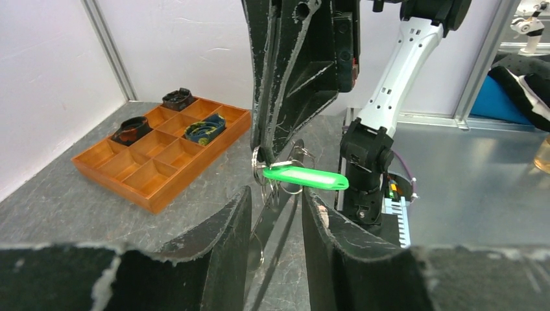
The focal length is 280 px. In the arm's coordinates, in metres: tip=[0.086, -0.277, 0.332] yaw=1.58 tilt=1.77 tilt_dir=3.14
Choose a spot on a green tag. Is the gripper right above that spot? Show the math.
Green tag: at (302, 177)
Going straight down, the gripper lands: below the picture
Offset right in the picture ≈ 0.014 m
Offset up in the picture ≈ -0.002 m
Picture right, in the arm's axes = (cos(yaw), sin(yaw)) = (cos(1.58), sin(1.58)) = (-0.009, 1.000)
Picture up, in the arm's axes = (-sin(yaw), cos(yaw)) = (-1.000, -0.009)
Move = offset right × picture right + offset up × picture up = 0.014 × (-0.009, 1.000) + (-0.002) × (-1.000, -0.009) = (0.002, 0.014) m
Goal = tip + move = (0.086, -0.277) + (0.002, 0.014) = (0.088, -0.263) m
Length of the move = √(0.002² + 0.014²) = 0.014 m
Lined up (within 0.02 m)? 0.014 < 0.02, so yes
